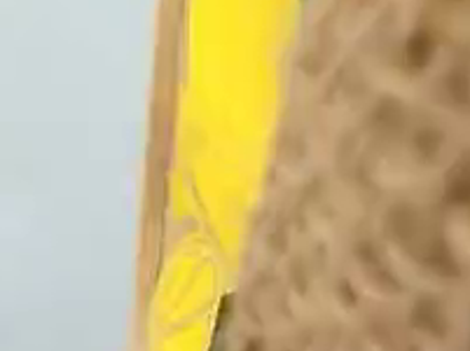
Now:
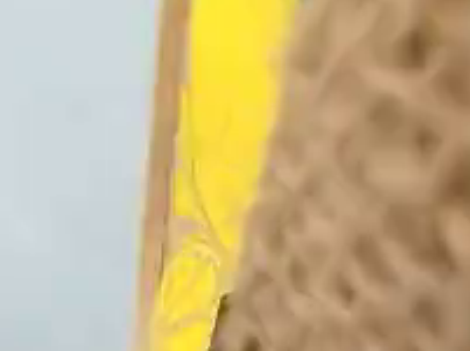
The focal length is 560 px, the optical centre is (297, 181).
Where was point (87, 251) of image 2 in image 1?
[42, 217]
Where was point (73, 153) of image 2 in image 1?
[27, 109]
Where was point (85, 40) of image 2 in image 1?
out of view
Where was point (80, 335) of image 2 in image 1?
[36, 310]
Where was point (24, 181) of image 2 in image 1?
out of view
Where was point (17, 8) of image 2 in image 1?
out of view
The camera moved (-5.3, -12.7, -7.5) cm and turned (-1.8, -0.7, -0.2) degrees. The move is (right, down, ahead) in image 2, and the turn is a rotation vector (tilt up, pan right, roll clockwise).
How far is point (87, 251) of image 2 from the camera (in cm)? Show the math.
In image 1: (42, 217)
Lens distortion: small
Without the rotation = (42, 217) rotated by (1.8, 0.7, 0.2) degrees = (50, 198)
Shift in y = 198 - 251 = -53 px
Pixels from centre = 198 - 181 = 17 px
Depth = (focal length * move down - pixels from centre * move ahead) / shift = (560 * (-12.7) - 17 * (-7.5)) / (-53) = (-7112 - (-127.5)) / (-53) = -6984.5 / (-53) = 131.8 cm
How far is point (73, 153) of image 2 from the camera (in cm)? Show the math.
In image 1: (27, 109)
Lens distortion: small
Without the rotation = (27, 109) rotated by (1.8, 0.7, 0.2) degrees = (34, 91)
Shift in y = 91 - 153 = -62 px
Pixels from centre = 91 - 181 = -90 px
Depth = (focal length * move down - pixels from centre * move ahead) / shift = (560 * (-12.7) - (-90) * (-7.5)) / (-62) = (-7112 - 675) / (-62) = -7787 / (-62) = 125.6 cm
